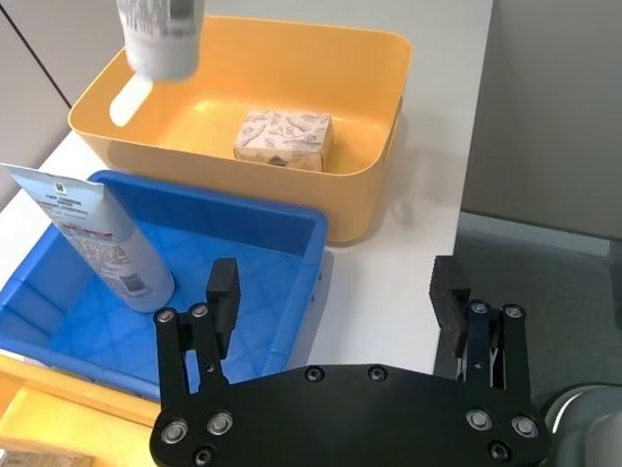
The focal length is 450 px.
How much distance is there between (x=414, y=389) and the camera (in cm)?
11.8

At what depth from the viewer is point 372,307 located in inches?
15.44

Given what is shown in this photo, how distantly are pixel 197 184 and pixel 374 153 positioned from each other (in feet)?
0.642

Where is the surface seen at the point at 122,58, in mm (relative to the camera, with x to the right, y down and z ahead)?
(-182, -170, 429)

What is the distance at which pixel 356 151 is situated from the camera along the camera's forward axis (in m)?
0.487

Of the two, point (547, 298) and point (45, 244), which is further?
point (547, 298)

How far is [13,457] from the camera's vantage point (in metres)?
0.262

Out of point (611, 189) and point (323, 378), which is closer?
point (323, 378)

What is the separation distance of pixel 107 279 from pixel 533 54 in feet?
2.674

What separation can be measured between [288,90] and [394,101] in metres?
0.123

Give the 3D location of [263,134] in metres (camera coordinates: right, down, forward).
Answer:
(-0.047, -0.099, 0.443)

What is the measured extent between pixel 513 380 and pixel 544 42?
0.830 m

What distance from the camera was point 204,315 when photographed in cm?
15.6

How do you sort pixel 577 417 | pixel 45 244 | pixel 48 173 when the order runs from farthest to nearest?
pixel 577 417 > pixel 45 244 > pixel 48 173

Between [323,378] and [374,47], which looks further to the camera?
[374,47]

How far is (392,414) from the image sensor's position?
0.112 metres

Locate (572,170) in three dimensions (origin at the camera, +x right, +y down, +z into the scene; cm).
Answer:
(63.1, -15.2, 105.1)

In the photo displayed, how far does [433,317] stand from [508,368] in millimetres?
254

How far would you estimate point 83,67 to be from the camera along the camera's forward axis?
546 mm

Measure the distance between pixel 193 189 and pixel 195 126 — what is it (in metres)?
0.161

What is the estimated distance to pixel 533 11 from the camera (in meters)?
0.723

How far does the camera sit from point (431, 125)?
0.517 m

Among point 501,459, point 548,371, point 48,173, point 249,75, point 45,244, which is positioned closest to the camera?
point 501,459
